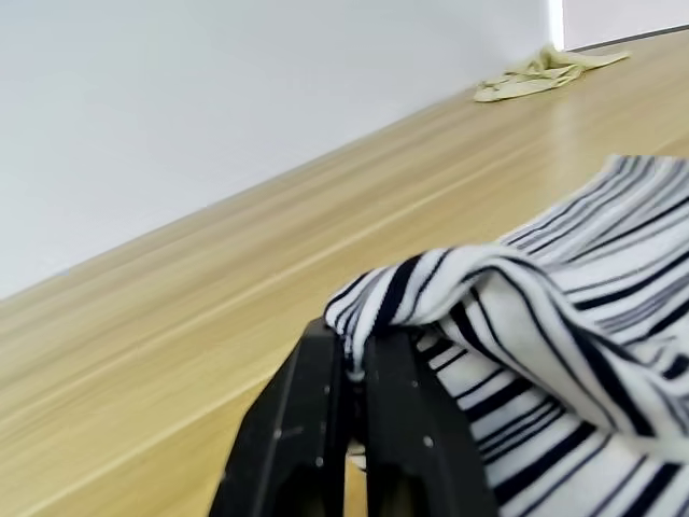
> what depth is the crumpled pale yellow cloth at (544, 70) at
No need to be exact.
I'd say 0.55 m.
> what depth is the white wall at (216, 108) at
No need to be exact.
I'd say 0.51 m.
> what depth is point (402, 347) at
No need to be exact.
I'd say 0.07 m.
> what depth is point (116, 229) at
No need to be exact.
I'd say 0.53 m.
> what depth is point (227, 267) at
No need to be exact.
I'd say 0.35 m.
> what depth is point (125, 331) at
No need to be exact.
I'd say 0.30 m.
